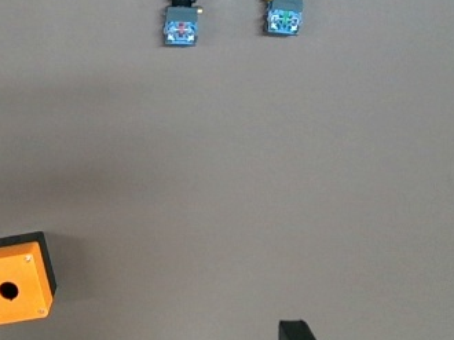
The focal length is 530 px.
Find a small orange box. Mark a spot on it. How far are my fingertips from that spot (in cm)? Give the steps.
Where the fingertips would meet: at (122, 332), depth ≈ 16.4 cm
Small orange box: at (11, 270), depth ≈ 57.3 cm
Ahead = object depth − fingertip depth = 57.3 − 16.4 = 40.9 cm
Right of the fingertips ≈ -14.6 cm
Down from the fingertips ≈ 8.3 cm
Total distance = √(ahead² + right² + down²) = √(40.9² + (-14.6)² + 8.3²) = 44.2 cm
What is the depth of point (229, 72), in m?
0.590
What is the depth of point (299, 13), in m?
0.549
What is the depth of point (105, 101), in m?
0.596
